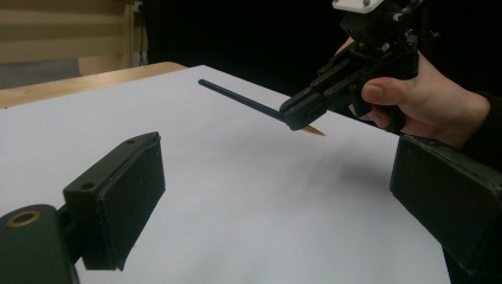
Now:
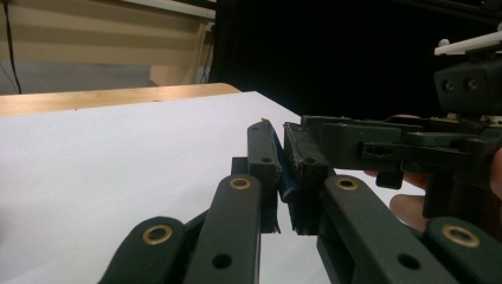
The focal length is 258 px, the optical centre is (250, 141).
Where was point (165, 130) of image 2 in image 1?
[117, 115]
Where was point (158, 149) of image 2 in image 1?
[114, 134]
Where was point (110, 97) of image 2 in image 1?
[43, 91]
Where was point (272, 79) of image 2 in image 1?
[215, 54]
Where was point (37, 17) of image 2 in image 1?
out of view
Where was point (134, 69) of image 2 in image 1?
[58, 64]
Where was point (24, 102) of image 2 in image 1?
out of view
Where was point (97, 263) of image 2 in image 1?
hidden
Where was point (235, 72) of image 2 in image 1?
[174, 53]
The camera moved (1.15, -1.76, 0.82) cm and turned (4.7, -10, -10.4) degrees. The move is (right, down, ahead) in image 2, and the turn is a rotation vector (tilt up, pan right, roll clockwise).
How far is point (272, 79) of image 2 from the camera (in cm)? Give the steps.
In image 1: (215, 54)
Lens distortion: small
Corrected for the turn = (215, 54) rotated by (-4.7, 10, 10.4) degrees = (274, 76)
Shift in y = 76 - 79 = -3 px, too small to triangulate
Depth by eye: about 135.8 cm
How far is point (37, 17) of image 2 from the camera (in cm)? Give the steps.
In image 1: out of view, so can't triangulate
Depth by eye: about 116.1 cm
